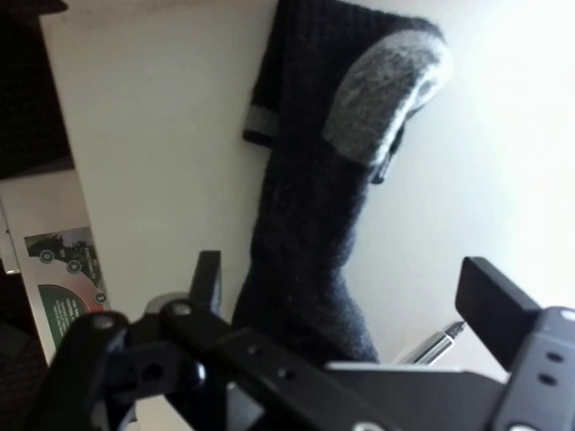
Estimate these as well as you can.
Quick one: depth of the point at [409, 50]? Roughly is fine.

Looks like 128 mm.

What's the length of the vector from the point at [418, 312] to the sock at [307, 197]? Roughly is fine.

My estimate is 131 mm.

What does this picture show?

A robot gripper is above a white surface with dark socks that have grey parts, a pen, and some printed material off to the left.

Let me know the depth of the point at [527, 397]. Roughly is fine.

The point at [527, 397] sits about 79 mm away.

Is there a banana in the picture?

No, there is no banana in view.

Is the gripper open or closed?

It is open.

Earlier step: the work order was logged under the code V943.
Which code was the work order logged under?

The work order was logged under the code V943.

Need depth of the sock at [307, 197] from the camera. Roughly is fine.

Close to 163 mm.

